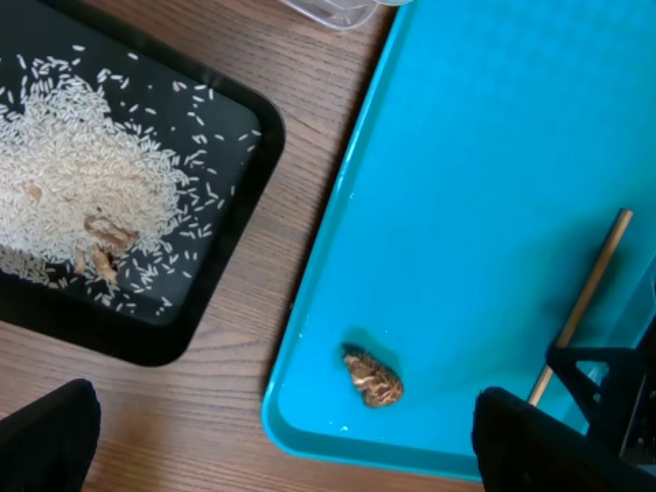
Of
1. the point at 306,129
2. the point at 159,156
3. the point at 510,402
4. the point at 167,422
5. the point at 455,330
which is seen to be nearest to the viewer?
the point at 510,402

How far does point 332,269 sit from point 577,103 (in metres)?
0.212

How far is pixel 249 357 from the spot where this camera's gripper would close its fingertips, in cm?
25.3

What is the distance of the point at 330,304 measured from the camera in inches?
13.28

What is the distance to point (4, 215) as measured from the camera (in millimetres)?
259

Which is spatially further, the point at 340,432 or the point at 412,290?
the point at 340,432

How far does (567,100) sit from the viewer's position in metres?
0.329

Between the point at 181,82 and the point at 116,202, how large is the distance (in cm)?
8.6

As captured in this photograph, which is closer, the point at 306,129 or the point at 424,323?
the point at 306,129

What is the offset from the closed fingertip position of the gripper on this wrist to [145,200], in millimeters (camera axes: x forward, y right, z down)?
(182, -108, -63)

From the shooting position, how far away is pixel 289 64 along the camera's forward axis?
0.910ft

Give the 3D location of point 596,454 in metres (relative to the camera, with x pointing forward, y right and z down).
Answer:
(0.069, 0.040, 0.031)

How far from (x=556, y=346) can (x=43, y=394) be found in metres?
0.416

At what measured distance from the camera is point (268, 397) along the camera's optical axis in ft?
1.101

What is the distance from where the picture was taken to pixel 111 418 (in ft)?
1.070

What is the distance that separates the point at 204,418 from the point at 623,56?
0.408 metres

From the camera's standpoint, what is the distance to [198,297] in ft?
0.993

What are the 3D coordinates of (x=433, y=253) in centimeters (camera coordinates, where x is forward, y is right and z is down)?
(34.4, 7.9, 0.6)

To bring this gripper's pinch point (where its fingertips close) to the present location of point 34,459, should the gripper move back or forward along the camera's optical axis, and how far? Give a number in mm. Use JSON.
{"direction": "back", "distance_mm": 27}

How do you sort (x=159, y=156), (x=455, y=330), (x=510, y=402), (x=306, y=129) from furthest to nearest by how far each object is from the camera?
1. (x=455, y=330)
2. (x=306, y=129)
3. (x=159, y=156)
4. (x=510, y=402)

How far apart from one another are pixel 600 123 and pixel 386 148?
0.539 feet

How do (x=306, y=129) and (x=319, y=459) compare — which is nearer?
(x=306, y=129)

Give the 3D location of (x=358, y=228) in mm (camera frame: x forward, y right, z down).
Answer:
(323, 21, -12)

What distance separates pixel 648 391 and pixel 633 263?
0.465 feet

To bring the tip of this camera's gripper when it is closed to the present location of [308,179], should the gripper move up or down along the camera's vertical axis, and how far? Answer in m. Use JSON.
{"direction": "up", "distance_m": 0.079}

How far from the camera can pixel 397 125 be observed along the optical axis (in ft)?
1.004

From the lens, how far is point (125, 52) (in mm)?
249
